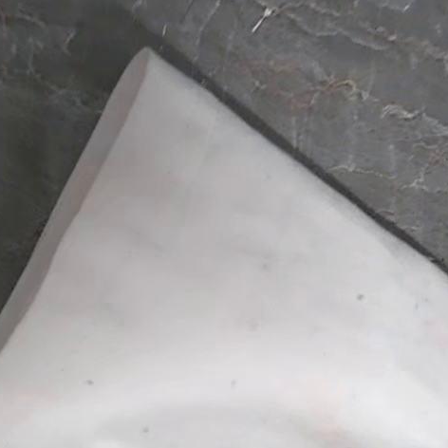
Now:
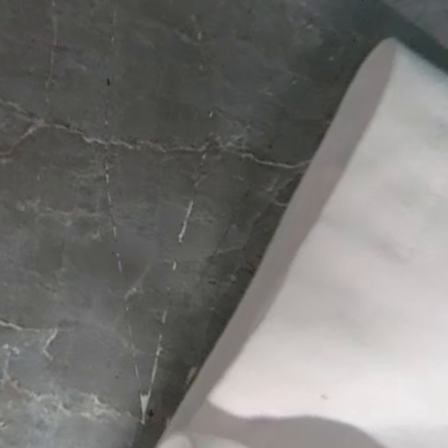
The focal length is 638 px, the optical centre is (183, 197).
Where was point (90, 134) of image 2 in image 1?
out of view
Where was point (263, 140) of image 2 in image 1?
out of view
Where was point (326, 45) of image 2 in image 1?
out of view
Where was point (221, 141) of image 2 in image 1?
out of view
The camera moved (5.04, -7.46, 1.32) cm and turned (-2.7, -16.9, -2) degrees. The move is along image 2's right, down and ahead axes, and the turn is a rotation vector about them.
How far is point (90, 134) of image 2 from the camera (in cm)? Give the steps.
Same point in image 1: out of view, so can't triangulate
Estimated depth ~ 14.2 cm
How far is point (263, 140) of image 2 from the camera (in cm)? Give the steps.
Same point in image 1: out of view, so can't triangulate
Estimated depth ~ 14.9 cm
